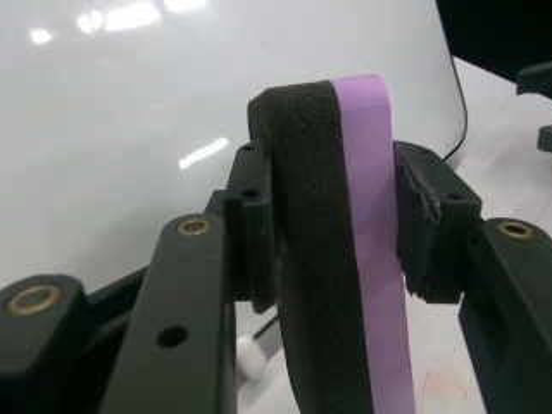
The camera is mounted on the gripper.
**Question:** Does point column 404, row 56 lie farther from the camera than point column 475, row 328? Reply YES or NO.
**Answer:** YES

